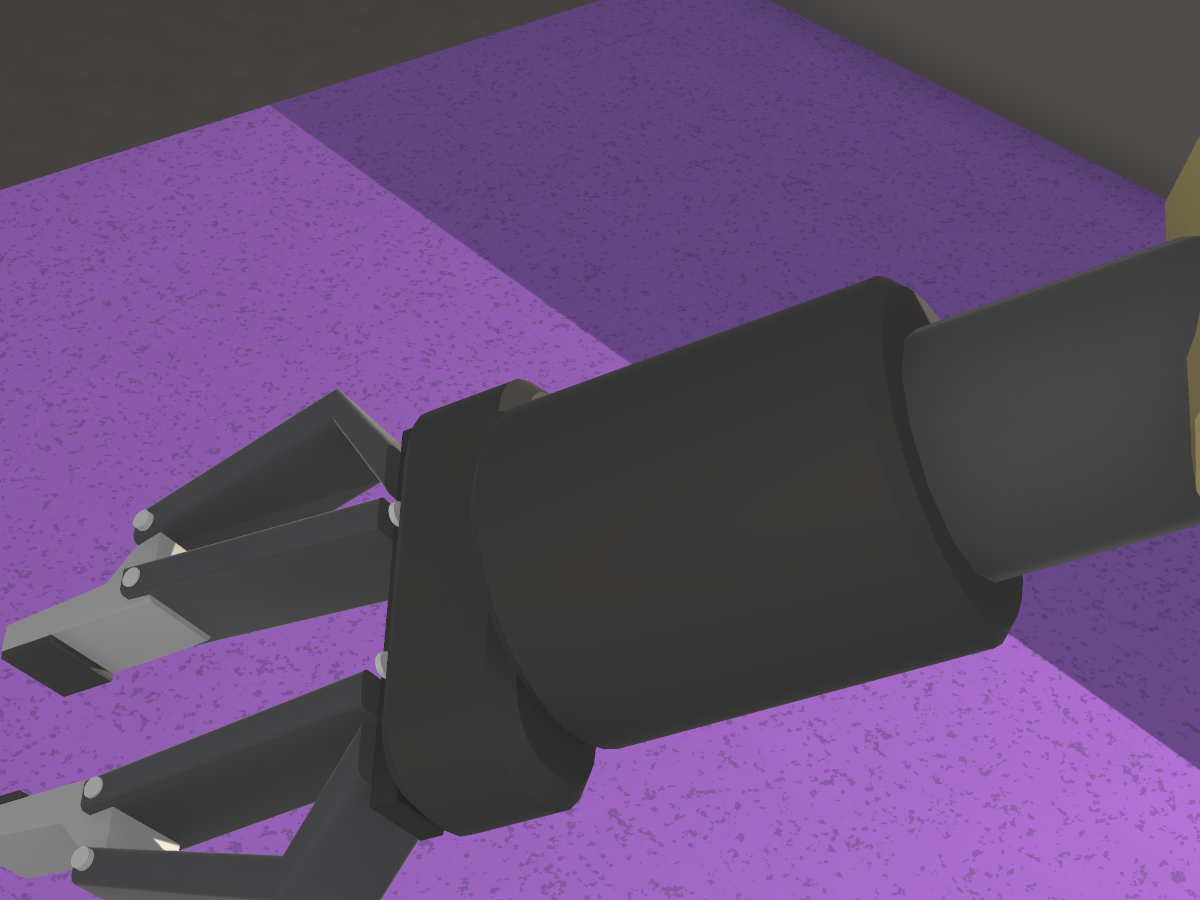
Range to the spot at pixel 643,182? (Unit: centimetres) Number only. 128.2
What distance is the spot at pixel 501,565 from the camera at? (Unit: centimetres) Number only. 33.6
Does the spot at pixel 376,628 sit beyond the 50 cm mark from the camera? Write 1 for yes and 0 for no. 1
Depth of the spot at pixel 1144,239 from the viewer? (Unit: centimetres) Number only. 123.8
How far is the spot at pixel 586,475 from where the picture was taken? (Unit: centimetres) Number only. 33.2
